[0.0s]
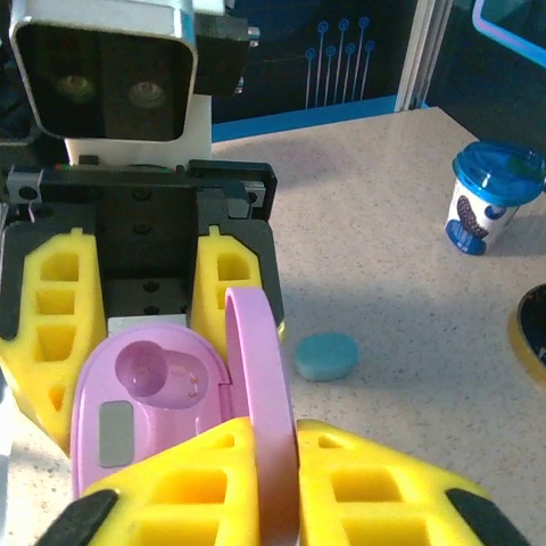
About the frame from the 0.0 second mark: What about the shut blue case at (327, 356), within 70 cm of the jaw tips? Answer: yes
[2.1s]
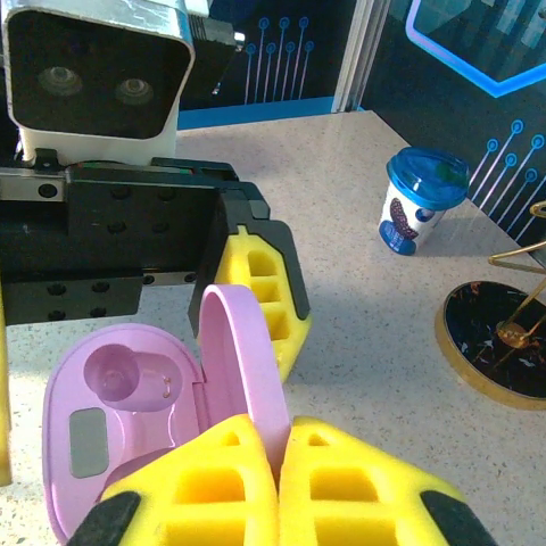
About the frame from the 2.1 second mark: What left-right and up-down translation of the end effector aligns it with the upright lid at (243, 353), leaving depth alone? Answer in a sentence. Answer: Before approaching the upright lid at (243, 353), the arm must first move 0.7 cm left and 1.8 cm up.
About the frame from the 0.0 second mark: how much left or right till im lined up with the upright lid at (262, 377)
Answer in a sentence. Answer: The lateral move that lines the hand up with the upright lid at (262, 377) is 0.3 cm left.
